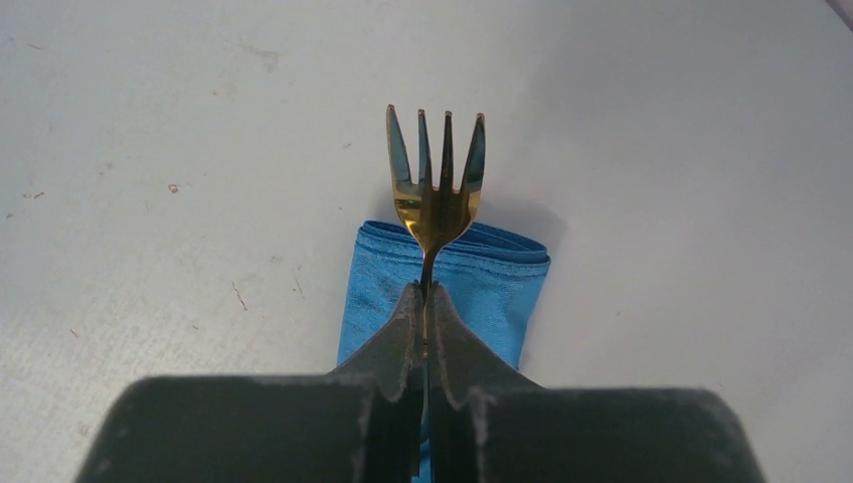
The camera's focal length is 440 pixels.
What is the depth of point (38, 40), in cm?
17.5
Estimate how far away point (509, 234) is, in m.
0.212
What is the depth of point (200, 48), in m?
0.181
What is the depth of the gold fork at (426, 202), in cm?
14.1
